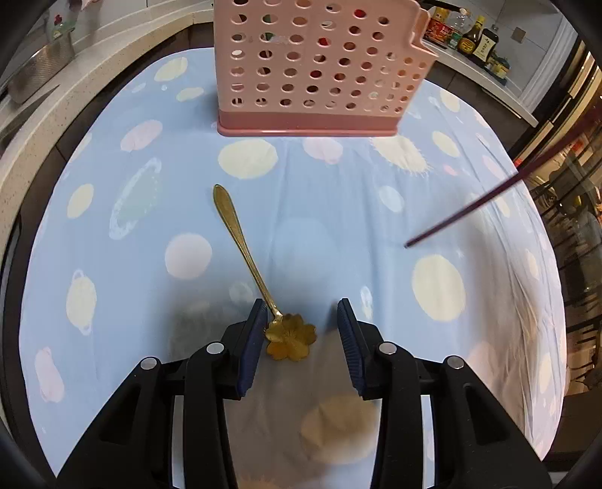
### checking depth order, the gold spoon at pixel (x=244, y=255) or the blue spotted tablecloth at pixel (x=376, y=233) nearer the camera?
The gold spoon sits closer.

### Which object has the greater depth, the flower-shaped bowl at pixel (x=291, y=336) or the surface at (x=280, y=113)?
That's the surface at (x=280, y=113).

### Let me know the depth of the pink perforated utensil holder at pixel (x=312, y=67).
I'd say 13.5 cm.

